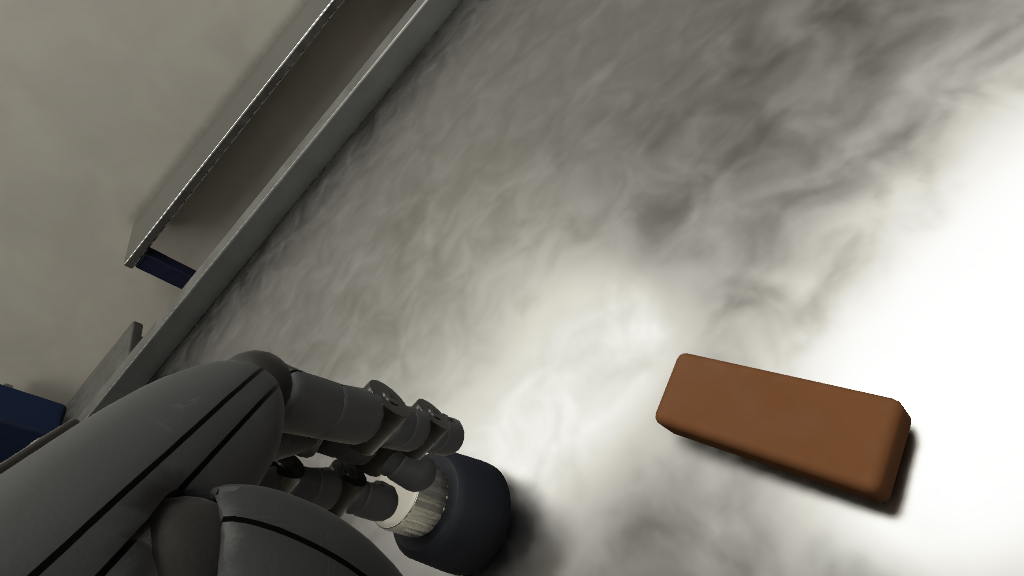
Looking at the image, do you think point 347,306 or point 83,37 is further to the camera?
point 83,37

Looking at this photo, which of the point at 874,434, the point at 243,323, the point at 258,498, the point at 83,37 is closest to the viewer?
the point at 258,498

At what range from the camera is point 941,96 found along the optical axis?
388 mm

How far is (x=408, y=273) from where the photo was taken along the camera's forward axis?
0.723 meters

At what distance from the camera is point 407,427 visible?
152 mm

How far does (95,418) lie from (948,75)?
48.6 centimetres

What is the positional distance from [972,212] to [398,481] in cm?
35.2

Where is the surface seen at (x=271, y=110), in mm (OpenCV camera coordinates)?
(-1118, -825, 2805)

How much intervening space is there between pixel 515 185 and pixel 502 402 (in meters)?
0.258

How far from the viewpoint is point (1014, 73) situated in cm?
36.5

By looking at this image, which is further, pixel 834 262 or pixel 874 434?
pixel 834 262

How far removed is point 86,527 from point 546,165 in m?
0.607

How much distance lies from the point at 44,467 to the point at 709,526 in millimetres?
353

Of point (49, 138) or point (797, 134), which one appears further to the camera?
point (49, 138)

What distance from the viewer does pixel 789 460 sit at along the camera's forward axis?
0.316 metres

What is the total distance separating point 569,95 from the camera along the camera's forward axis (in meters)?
0.680

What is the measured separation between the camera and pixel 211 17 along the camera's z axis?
99.85 inches

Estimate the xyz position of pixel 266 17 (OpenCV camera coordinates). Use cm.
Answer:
(-106.4, -117.2, 261.4)

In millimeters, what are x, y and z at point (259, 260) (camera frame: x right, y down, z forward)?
(-458, -50, 1095)

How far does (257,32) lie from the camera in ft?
8.624

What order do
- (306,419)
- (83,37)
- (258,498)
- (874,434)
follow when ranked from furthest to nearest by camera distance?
(83,37) > (874,434) > (306,419) > (258,498)

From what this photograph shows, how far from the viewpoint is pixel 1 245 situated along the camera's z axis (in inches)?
104.20

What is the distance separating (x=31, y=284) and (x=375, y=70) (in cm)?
264.0
